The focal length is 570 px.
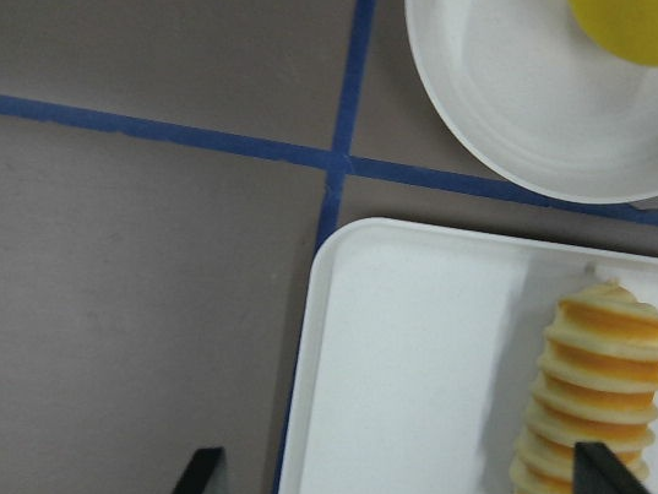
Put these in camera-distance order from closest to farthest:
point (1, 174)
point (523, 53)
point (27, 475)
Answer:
point (523, 53) → point (1, 174) → point (27, 475)

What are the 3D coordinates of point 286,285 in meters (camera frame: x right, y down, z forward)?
(-0.024, 0.021, 0.316)

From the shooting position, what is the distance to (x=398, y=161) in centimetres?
30.3

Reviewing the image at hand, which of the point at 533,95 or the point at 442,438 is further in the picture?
the point at 442,438

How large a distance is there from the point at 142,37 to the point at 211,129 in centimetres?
5.7

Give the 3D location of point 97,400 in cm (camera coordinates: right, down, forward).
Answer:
(-13.2, 8.7, 33.0)

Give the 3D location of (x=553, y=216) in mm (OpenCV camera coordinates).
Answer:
(122, -17, 304)

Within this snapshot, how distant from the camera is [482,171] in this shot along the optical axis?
30.2 cm

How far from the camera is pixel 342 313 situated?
315 mm

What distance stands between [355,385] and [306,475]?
0.202 feet

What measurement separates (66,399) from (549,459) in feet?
0.869

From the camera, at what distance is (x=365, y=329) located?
31.6 centimetres

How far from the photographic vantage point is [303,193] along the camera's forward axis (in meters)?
0.308

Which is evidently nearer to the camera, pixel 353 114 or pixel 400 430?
pixel 353 114

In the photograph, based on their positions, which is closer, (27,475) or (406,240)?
(406,240)

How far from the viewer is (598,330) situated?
272 millimetres

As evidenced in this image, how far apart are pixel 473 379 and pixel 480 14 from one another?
195mm

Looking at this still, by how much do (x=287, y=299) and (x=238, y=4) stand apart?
157mm

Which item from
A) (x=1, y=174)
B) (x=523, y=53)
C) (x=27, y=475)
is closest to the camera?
(x=523, y=53)

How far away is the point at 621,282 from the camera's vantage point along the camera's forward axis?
30.5 centimetres

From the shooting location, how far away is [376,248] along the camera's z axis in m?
0.308

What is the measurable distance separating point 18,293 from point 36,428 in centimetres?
8.0

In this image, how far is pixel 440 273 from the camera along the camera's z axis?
1.015 feet
